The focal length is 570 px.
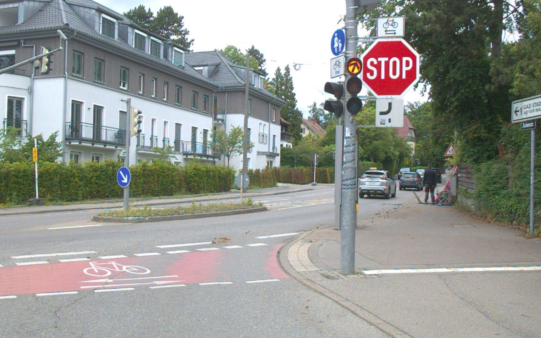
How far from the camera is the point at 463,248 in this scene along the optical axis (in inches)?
461

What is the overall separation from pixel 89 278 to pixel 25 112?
30.4 metres

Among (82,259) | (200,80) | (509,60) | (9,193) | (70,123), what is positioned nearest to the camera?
(82,259)

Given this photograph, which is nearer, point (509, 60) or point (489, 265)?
point (489, 265)

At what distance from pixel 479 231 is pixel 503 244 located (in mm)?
2084

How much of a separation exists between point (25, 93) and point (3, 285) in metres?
30.7

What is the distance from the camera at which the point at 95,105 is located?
37494 millimetres

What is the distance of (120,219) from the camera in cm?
1636

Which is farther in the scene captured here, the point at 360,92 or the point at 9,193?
the point at 9,193

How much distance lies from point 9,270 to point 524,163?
41.5 feet

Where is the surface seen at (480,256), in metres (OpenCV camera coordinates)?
(3.86, 1.54, 10.66)

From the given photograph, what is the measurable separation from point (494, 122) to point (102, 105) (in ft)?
87.5

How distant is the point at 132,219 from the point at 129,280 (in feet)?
28.9

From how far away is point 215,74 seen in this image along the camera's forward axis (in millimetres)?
62121

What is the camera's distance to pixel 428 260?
398 inches

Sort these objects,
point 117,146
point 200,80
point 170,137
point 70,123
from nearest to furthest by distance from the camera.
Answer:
1. point 70,123
2. point 117,146
3. point 170,137
4. point 200,80

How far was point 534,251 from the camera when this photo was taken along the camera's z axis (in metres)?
11.3

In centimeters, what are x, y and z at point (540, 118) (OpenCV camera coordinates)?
(671, -119, 1448)

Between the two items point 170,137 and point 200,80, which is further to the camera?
point 200,80

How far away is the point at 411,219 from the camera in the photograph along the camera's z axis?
713 inches

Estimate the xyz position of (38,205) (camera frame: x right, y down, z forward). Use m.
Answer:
(-10.66, 1.61, 26.00)

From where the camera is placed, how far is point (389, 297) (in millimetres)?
7133

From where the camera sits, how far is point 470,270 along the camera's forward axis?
30.5ft
